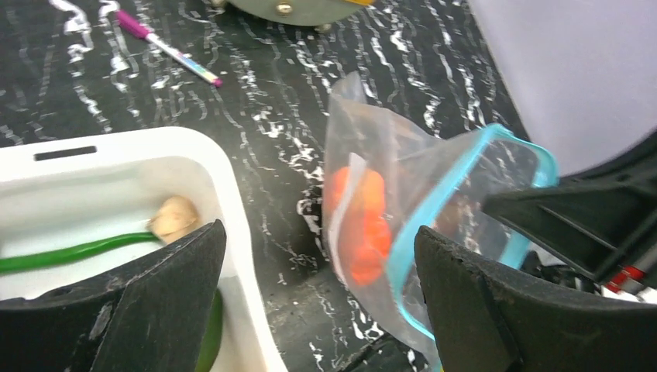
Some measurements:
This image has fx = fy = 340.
Question: Tell me the sideways offset of the green chili near (69, 255) relative to the end effector. Answer in centimetres. Return JSON. Positive means right.
Answer: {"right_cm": -24.7}

Question: how far do the fingers have to go forward to get to the green chili near (69, 255)
Answer in centimetres. Return JSON.
Answer: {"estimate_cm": 7.6}

